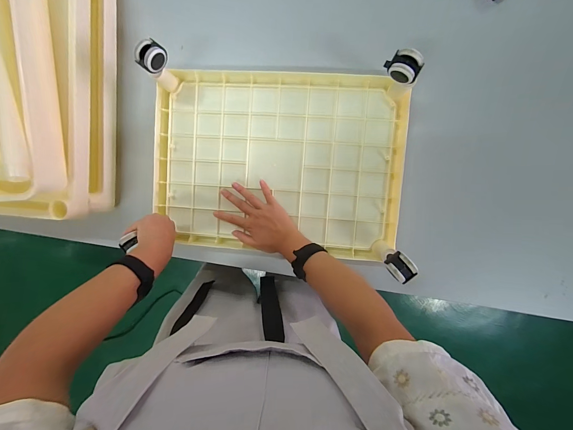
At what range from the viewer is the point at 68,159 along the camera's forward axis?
50.4 centimetres

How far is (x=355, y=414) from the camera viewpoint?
0.700ft

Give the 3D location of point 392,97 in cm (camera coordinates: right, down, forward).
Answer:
(19.8, -21.9, 52.4)

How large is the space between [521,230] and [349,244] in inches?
14.51

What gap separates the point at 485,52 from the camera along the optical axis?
2.191 ft

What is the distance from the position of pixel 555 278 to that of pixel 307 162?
542 millimetres

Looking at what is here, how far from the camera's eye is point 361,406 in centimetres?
21.8

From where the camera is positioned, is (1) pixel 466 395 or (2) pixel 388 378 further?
(2) pixel 388 378

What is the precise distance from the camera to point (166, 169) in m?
0.576

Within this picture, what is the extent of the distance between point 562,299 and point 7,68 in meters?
1.054

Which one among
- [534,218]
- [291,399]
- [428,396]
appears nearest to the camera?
[291,399]

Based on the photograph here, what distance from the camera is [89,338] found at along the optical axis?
0.316 m

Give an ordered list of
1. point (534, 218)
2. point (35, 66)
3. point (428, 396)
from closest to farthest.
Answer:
point (428, 396) < point (35, 66) < point (534, 218)

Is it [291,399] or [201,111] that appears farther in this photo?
[201,111]

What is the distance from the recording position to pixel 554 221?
22.01 inches

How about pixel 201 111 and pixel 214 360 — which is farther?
pixel 201 111

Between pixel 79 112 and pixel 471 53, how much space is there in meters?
0.853

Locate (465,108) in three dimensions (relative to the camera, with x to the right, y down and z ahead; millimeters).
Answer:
(426, -253, 666)

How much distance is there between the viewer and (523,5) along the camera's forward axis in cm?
63.7

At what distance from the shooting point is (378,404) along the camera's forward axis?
0.715 ft

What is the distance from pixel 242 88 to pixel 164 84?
0.152 m

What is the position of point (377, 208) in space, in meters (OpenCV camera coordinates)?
(0.175, -0.012, 0.541)

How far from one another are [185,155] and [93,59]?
0.236 meters
